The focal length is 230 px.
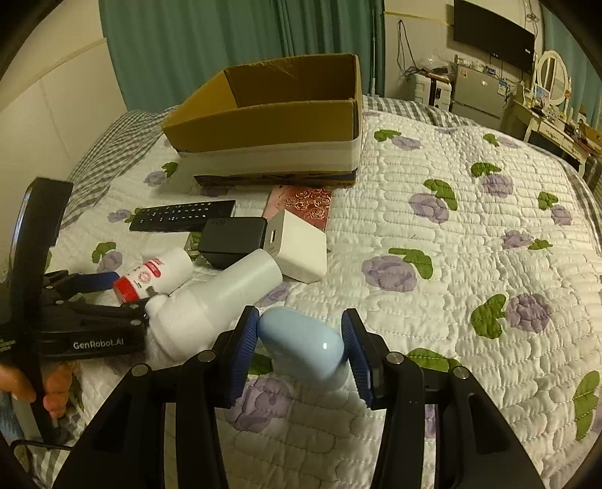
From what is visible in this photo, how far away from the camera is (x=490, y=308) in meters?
0.14

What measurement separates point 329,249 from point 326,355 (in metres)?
0.14

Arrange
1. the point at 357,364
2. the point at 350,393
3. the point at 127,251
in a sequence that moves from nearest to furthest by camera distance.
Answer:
1. the point at 357,364
2. the point at 350,393
3. the point at 127,251

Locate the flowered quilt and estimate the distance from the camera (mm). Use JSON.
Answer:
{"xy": [452, 241], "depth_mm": 207}

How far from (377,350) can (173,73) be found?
57.98 inches

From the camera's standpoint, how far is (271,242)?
19.6 cm

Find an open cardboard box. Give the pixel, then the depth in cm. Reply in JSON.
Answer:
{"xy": [278, 117], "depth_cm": 18.7}

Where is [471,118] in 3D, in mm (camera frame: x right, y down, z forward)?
(1206, -943, 1090)

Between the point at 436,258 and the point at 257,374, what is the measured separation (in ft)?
0.61

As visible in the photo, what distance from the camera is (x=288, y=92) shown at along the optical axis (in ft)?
1.04

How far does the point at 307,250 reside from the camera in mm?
194

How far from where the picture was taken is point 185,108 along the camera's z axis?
23.7cm

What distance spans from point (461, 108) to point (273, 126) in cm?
168.6

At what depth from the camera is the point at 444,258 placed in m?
0.19

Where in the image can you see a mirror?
(553,75)

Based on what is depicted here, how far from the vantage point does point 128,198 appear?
0.990 feet

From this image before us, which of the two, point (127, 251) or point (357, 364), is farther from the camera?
point (127, 251)

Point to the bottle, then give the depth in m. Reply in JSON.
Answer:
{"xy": [154, 275], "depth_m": 0.169}

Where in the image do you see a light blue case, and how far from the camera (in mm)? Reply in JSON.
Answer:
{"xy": [301, 348], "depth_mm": 93}

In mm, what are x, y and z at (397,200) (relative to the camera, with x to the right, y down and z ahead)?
(112, -59, 244)

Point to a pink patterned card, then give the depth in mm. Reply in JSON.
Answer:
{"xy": [301, 205], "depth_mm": 256}

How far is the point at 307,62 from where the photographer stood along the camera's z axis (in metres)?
0.27

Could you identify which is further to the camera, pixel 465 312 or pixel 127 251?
pixel 127 251
